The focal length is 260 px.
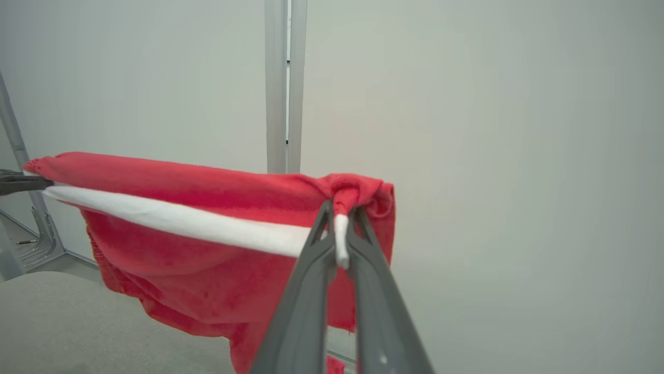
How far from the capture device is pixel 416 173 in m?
0.474

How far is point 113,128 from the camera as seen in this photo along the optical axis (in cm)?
65.3

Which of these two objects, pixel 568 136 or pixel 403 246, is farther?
pixel 403 246

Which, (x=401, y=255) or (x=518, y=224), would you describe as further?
(x=401, y=255)

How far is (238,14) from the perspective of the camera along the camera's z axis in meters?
0.471

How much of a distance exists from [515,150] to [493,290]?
0.283 meters

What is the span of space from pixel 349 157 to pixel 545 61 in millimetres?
338

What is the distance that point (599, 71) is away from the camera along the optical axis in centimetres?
35.2

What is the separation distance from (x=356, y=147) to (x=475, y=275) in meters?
0.347

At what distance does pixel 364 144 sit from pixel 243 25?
319 millimetres

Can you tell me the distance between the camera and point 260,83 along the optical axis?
0.503 meters

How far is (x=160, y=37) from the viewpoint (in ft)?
1.741

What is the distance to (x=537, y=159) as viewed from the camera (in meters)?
0.411

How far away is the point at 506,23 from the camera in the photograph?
367mm

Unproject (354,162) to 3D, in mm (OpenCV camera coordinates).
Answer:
(44, -45, 501)

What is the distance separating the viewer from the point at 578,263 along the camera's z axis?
17.46 inches

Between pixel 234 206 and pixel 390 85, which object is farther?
pixel 390 85

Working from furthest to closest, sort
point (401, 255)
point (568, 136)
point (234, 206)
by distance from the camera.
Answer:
point (401, 255), point (568, 136), point (234, 206)

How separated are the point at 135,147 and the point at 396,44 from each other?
0.677 m

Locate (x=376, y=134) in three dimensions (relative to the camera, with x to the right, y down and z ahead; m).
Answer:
(0.082, -0.095, 0.472)

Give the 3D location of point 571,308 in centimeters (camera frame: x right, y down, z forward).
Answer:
(46.1, 23.6, 47.2)

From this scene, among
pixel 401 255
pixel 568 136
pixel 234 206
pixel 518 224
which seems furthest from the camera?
pixel 401 255

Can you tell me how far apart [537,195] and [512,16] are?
0.285 m
